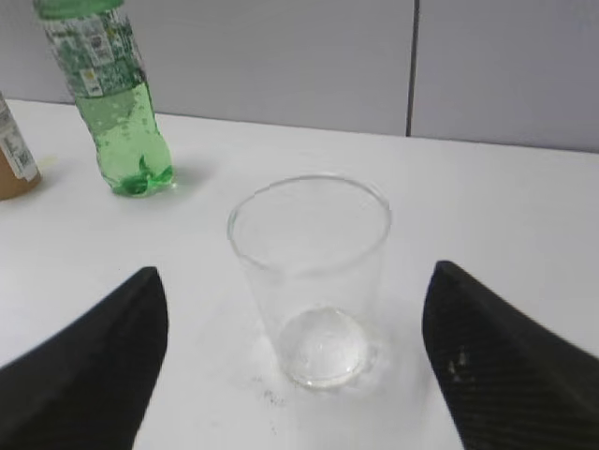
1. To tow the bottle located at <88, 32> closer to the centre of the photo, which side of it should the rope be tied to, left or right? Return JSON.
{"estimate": "right"}
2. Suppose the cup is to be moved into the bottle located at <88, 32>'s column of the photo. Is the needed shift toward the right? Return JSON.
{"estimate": "no"}
